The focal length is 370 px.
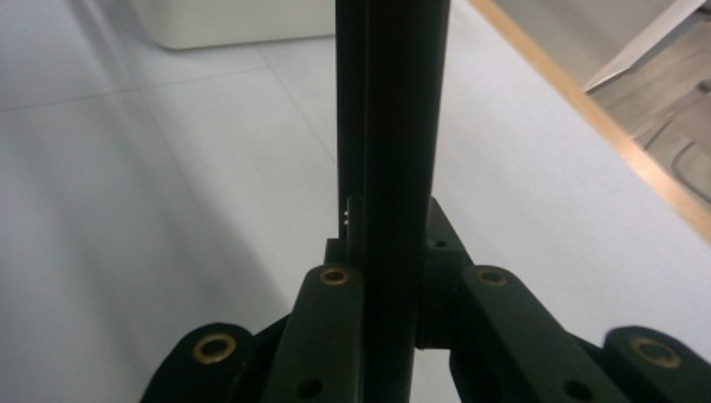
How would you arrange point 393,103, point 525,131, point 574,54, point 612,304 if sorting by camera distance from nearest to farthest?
point 393,103 < point 612,304 < point 525,131 < point 574,54

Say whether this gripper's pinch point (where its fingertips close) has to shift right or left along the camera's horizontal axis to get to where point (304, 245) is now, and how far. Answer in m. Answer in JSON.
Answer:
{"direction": "left", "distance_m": 0.038}

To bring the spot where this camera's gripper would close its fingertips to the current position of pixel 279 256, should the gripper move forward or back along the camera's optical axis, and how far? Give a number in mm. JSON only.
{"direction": "forward", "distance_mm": 90}

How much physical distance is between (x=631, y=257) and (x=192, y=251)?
0.333 m

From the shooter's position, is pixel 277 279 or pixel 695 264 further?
pixel 695 264

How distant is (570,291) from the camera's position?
0.259 metres

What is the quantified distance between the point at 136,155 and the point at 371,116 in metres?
0.190

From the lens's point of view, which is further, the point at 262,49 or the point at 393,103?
the point at 262,49

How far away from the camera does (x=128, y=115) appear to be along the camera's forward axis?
0.708 feet

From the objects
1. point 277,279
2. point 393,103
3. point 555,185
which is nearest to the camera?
point 393,103

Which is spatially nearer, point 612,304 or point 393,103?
point 393,103

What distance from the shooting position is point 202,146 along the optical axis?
0.221m

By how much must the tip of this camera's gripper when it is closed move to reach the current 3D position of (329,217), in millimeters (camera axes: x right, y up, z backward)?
(-24, -4, -113)

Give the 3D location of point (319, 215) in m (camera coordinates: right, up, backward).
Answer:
(-0.022, -0.009, -0.224)

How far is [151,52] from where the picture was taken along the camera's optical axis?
24.5cm

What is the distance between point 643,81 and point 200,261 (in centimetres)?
284.9

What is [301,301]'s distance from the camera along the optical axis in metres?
0.067

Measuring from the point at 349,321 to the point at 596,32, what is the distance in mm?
1895

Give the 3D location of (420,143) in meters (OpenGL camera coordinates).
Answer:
(0.011, 0.010, -0.064)

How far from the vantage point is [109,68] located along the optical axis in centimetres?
22.8

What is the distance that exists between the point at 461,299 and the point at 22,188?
213 mm

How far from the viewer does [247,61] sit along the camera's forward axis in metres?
0.269

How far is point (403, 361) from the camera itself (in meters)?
0.082

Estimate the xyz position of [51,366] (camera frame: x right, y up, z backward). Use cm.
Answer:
(-12.4, -6.7, -14.7)

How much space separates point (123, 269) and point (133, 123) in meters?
0.091

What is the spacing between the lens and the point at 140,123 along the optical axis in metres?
0.216

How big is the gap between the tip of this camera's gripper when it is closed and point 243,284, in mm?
107
